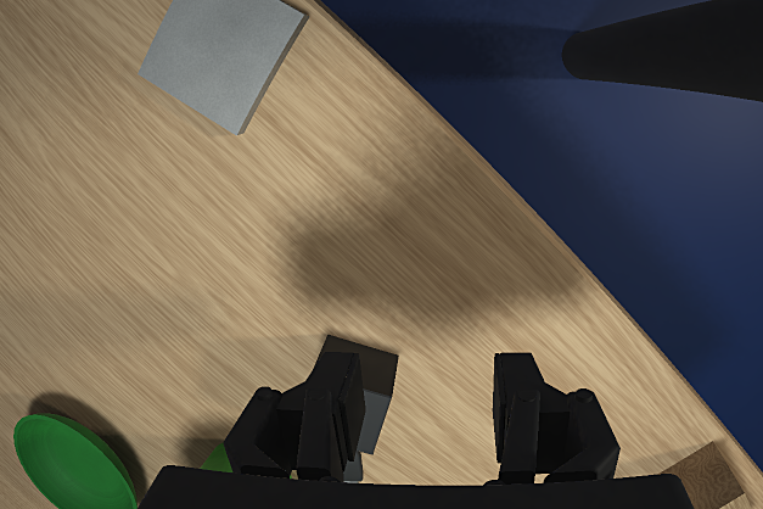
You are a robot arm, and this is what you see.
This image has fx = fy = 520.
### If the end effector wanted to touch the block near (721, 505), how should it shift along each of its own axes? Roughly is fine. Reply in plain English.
Should be 14 centimetres to the right, 10 centimetres down and 3 centimetres forward.

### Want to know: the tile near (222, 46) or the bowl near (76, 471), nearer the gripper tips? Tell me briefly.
That would be the tile.

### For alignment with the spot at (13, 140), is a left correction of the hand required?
Yes.

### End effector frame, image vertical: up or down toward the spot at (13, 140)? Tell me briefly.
The gripper should go up.

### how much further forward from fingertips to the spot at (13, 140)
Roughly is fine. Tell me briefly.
7 centimetres ahead.

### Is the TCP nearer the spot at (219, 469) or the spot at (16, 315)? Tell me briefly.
The answer is the spot at (219, 469).

